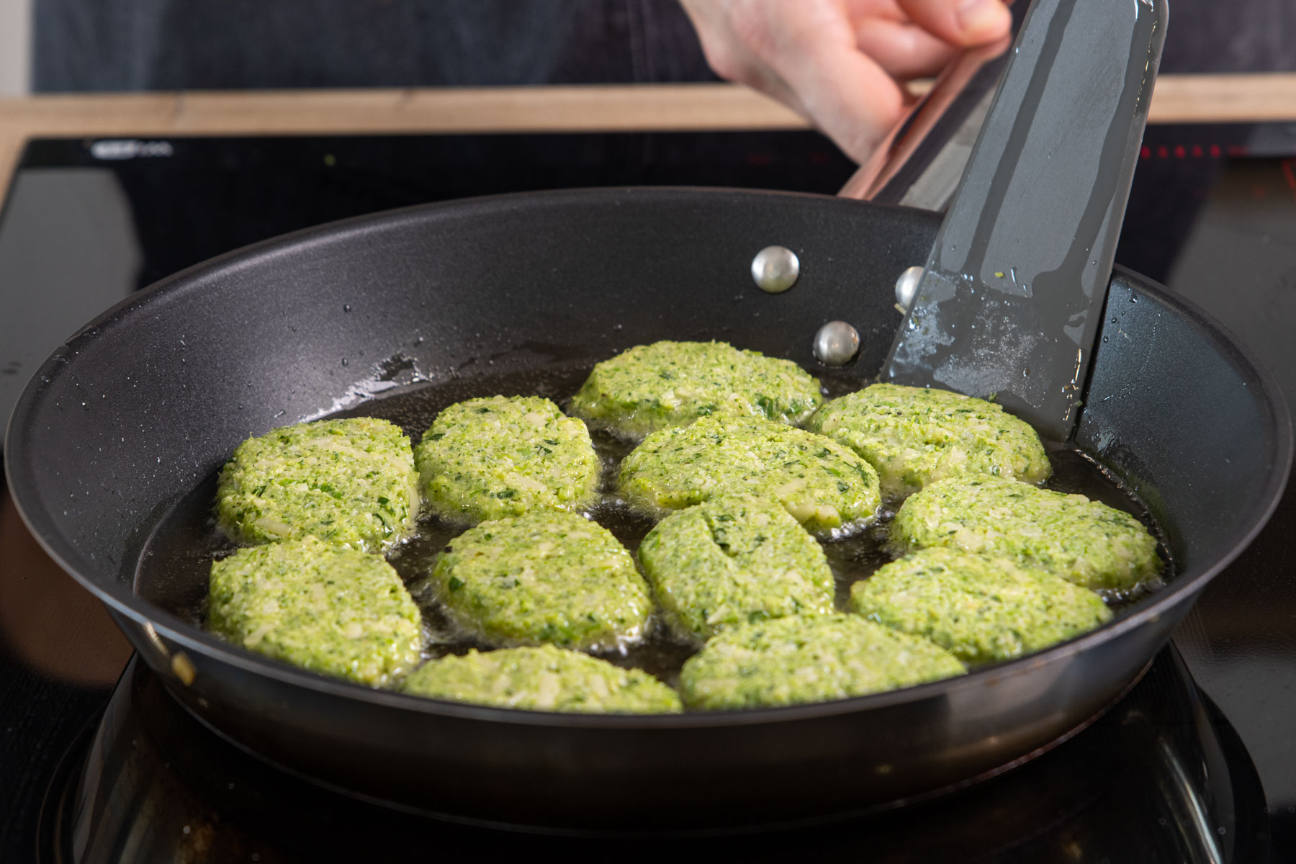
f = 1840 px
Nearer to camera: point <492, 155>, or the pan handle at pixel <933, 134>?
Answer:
The pan handle at pixel <933, 134>
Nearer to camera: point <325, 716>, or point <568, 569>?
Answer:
Point <325, 716>
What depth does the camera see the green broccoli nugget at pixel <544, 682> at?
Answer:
397 mm
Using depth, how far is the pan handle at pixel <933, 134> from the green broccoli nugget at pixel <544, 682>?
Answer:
258 mm
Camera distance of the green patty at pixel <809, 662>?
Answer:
401 mm
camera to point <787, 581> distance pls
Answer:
444 mm
